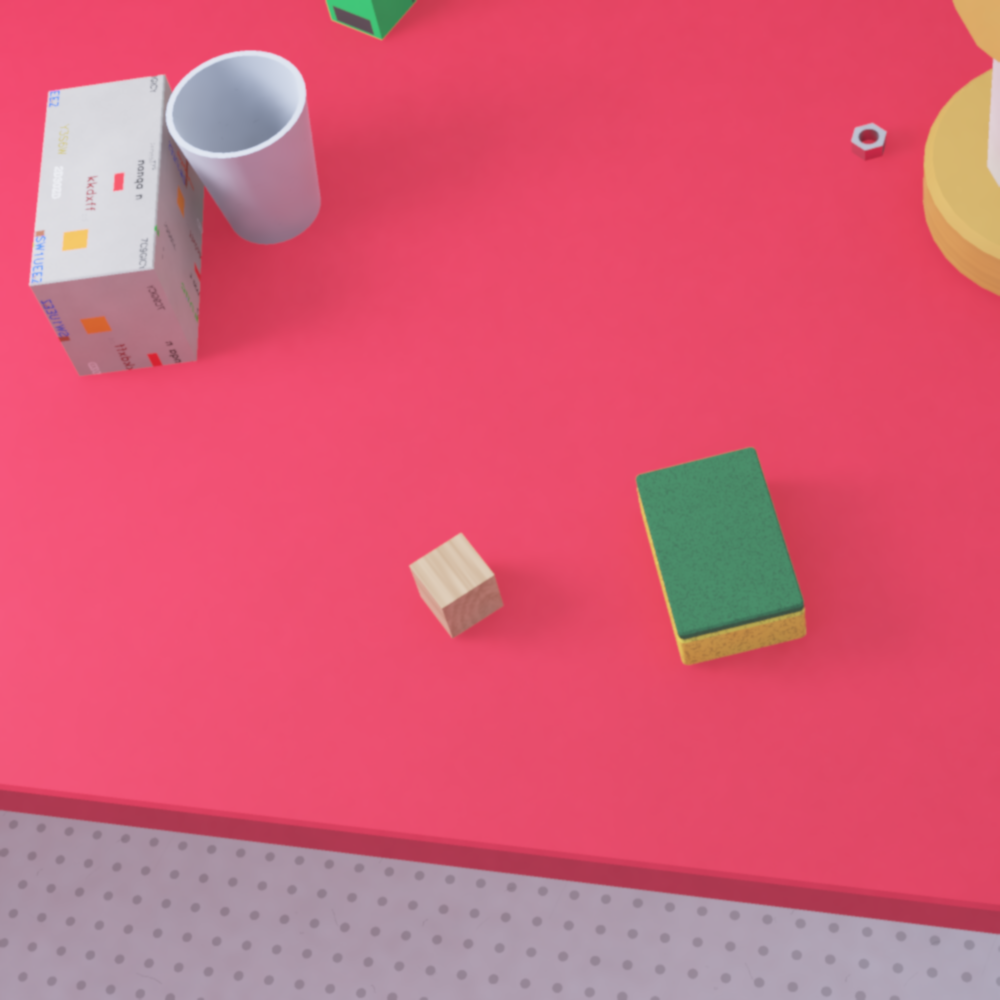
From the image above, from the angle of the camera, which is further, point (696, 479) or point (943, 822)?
point (696, 479)

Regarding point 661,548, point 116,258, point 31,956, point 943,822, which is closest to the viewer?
point 943,822

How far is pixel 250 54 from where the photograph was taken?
1.06 m

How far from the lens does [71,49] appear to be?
1.20 m

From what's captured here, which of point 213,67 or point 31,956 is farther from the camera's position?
point 31,956

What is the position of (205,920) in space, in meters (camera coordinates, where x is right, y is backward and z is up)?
(-0.236, -1.676, -0.337)

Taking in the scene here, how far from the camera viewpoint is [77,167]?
1.04 meters

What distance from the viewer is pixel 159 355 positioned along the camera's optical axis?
1.06m

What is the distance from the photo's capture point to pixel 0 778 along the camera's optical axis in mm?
952

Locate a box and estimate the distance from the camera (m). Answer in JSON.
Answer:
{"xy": [118, 229], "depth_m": 1.018}

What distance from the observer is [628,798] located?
899 millimetres

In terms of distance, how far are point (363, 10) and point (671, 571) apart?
41.0 centimetres

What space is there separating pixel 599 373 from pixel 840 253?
136 mm

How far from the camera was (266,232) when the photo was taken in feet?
3.58

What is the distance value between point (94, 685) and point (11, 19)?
457 millimetres

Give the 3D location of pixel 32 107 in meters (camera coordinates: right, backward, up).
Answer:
(-0.264, -1.183, 0.222)

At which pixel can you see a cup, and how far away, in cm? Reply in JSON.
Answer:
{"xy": [241, 119], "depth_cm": 109.4}

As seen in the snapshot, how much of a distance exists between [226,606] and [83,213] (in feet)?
0.69

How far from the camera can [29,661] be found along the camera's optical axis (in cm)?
98.4
